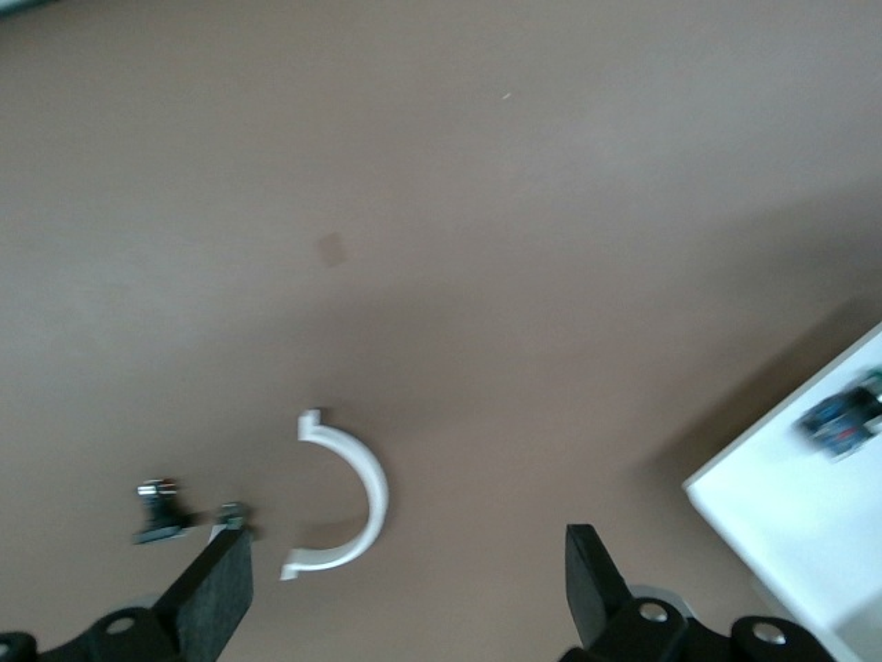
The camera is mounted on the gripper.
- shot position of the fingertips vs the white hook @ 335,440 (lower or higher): Lower.
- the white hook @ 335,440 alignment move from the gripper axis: 104 mm to the left and 78 mm down.
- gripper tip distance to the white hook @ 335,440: 403 mm.
